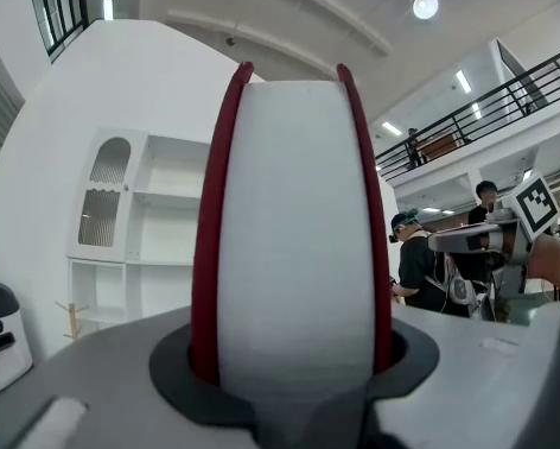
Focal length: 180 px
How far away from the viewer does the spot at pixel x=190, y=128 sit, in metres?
Approximately 1.060 metres
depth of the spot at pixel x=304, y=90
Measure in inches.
Approximately 3.2 inches
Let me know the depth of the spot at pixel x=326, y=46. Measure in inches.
Approximately 126.4 inches
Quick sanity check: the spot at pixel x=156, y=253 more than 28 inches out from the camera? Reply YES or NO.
YES
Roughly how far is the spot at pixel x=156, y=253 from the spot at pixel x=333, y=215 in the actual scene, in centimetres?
Approximately 108.5 centimetres
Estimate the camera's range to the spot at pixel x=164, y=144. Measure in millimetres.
Approximately 829 millimetres
